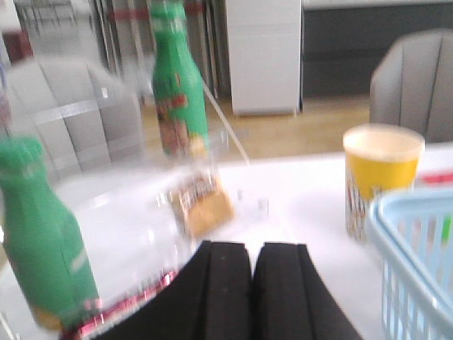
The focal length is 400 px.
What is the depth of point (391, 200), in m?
0.457
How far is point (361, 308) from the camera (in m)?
0.560
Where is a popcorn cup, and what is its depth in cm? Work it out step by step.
Pixel: (397, 154)
Edges: (346, 184), (411, 182)
Span in the image = sqrt((411 - 346)**2 + (184 - 182)**2) = 65 px
Physical span ~ 9.7 cm
Distance from the camera = focal length * physical span / span in the image = 400 * 9.7 / 65 = 59.7 cm
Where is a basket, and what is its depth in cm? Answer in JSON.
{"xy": [446, 240], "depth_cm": 49.2}
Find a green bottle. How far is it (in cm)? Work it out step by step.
Pixel: (43, 238)
Edges: (10, 138), (68, 326)
Span in the image = sqrt((68 - 10)**2 + (326 - 138)**2) = 197 px
Physical span ~ 19.0 cm
Distance from the camera = focal length * physical span / span in the image = 400 * 19.0 / 197 = 38.6 cm
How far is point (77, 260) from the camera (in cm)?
39.2
